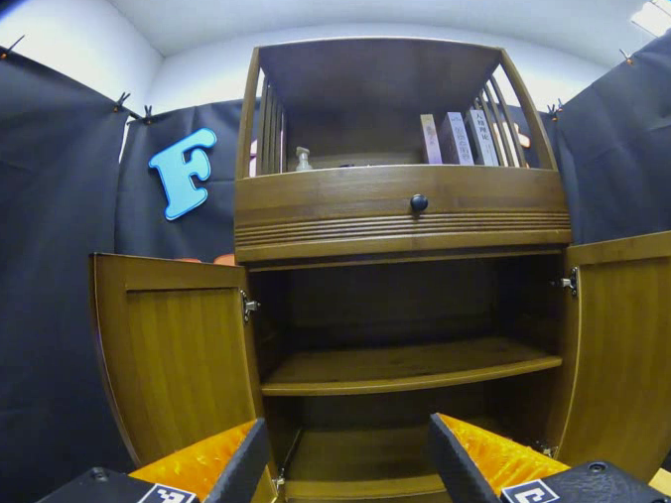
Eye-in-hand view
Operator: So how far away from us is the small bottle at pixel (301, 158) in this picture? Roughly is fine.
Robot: 79 centimeters.
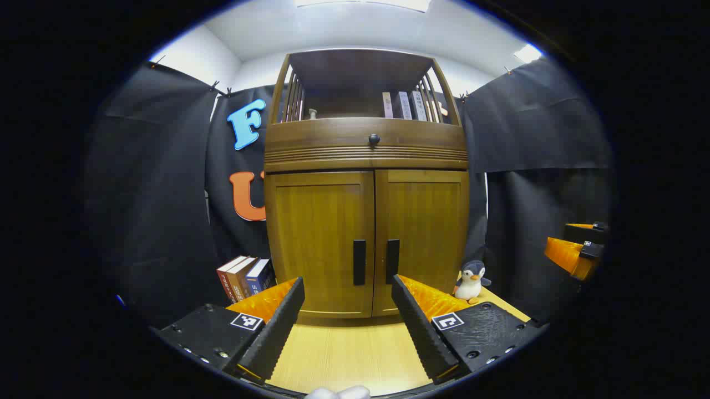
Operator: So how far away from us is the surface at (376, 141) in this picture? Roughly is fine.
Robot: 38 centimeters.
